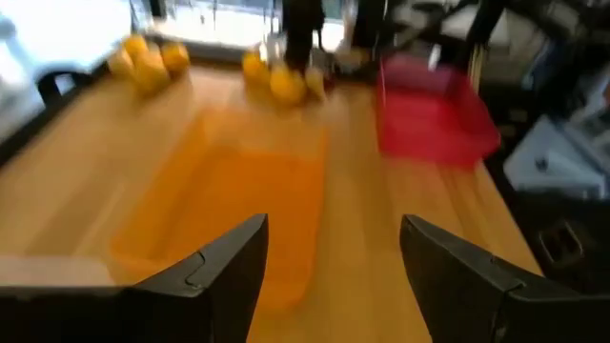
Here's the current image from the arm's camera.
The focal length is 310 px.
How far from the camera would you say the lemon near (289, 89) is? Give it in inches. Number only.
23.0
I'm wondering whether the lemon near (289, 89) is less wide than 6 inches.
yep
